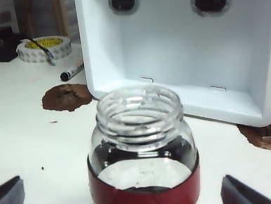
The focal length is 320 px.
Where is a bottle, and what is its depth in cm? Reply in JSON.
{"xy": [144, 171], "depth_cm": 15.6}
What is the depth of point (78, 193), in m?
0.300
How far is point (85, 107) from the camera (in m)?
0.465
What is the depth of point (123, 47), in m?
0.469
